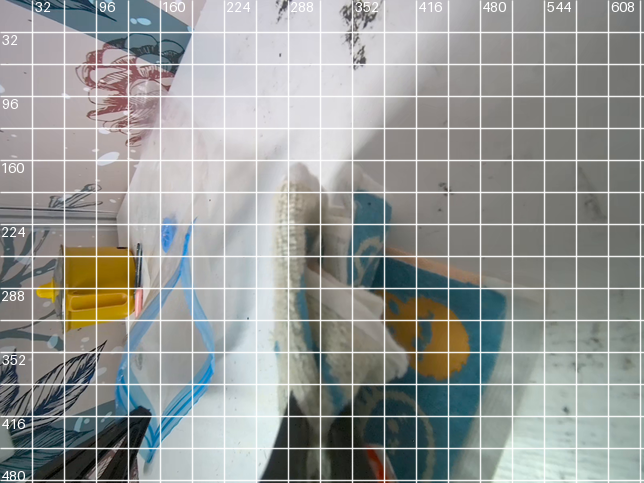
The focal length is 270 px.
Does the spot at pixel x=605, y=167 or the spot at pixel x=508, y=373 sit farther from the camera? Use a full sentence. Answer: Given the spot at pixel x=605, y=167 and the spot at pixel x=508, y=373, the farther one from the lens is the spot at pixel x=508, y=373.
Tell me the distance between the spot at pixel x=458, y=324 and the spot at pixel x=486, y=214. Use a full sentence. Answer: A straight line from the spot at pixel x=458, y=324 to the spot at pixel x=486, y=214 would be 5.2cm long.
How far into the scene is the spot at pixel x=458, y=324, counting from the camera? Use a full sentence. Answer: In camera coordinates, the spot at pixel x=458, y=324 has a depth of 13.5cm.
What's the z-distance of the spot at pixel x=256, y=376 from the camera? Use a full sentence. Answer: The camera sees the spot at pixel x=256, y=376 at a depth of 27.4cm.
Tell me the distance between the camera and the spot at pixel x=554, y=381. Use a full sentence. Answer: Looking through the camera, the spot at pixel x=554, y=381 is about 11.6cm away.
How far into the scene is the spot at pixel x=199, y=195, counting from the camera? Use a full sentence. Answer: The spot at pixel x=199, y=195 lies at roughly 36.0cm from the camera.
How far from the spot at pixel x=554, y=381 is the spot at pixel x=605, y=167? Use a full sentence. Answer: The distance of the spot at pixel x=605, y=167 from the spot at pixel x=554, y=381 is about 8.3cm.
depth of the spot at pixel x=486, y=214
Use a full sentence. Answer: In camera coordinates, the spot at pixel x=486, y=214 has a depth of 13.1cm.
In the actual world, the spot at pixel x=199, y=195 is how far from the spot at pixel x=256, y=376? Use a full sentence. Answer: distance from the spot at pixel x=199, y=195 to the spot at pixel x=256, y=376 is roughly 22.6cm
